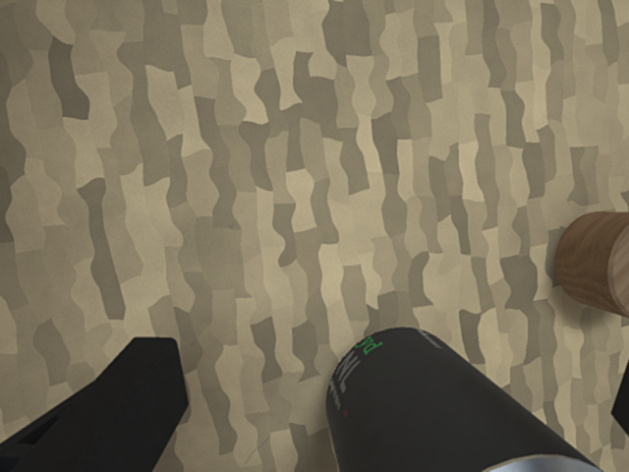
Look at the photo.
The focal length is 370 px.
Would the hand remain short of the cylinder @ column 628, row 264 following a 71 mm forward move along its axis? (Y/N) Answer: Y.
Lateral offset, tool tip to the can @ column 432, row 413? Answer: 13 mm right or so.
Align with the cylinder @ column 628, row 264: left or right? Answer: Right, as far as I can tell.
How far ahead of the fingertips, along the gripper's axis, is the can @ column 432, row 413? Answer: Around 21 mm forward.
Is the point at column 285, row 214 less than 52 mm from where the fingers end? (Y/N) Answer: N.
